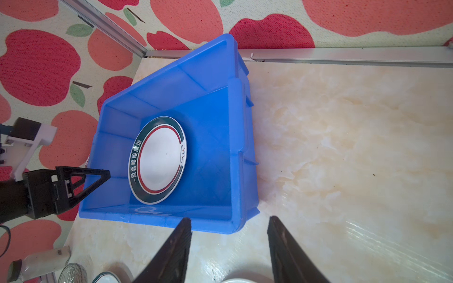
1. Facing the lens head-on, would the white dark-rimmed plate at (158, 156) be off to your right or left?
1. left
2. right
2
2. Is the claim 'the white dark-rimmed plate at (158, 156) is not on the left side of the photo' correct?
1. no
2. yes
1
